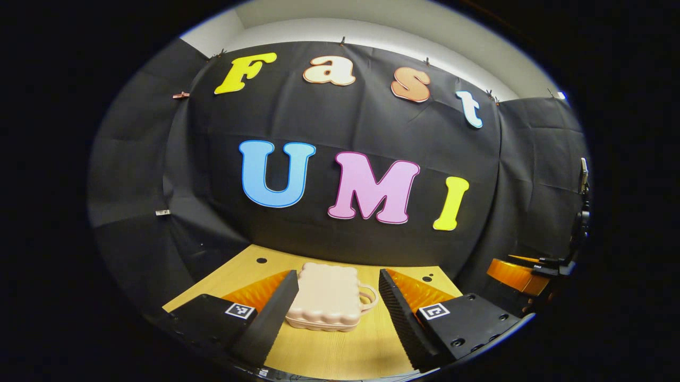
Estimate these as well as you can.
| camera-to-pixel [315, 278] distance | 20 in |
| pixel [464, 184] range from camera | 26 in |
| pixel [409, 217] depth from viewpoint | 28 in |
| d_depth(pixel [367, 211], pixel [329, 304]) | 13 in |
